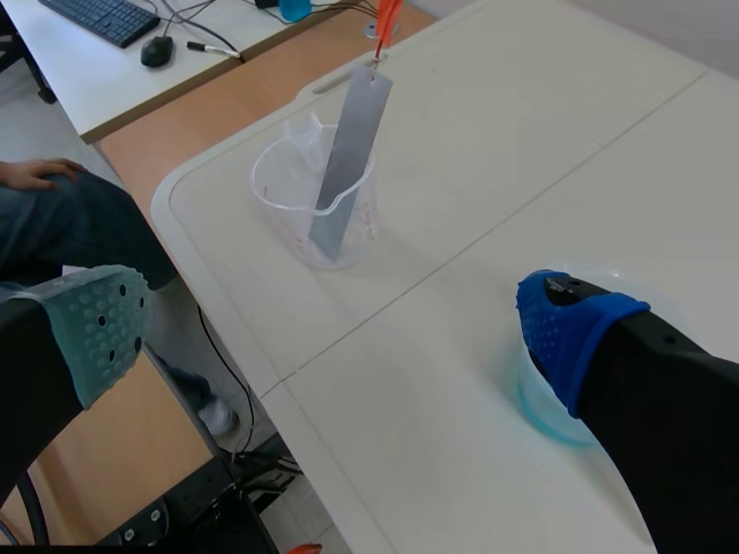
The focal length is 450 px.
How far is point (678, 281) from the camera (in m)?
0.340
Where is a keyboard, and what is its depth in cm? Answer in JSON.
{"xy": [119, 22], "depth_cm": 100.8}
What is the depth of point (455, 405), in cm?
31.3
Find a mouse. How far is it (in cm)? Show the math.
Location: (157, 51)
Endpoints: (141, 51), (172, 51)
Size in pixels = 172 − 141 = 31 px
Actual size ≈ 6.1 cm
Depth = focal length × actual size ÷ size in pixels = 450 × 6.1 ÷ 31 = 88.5 cm
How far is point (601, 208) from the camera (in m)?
0.381
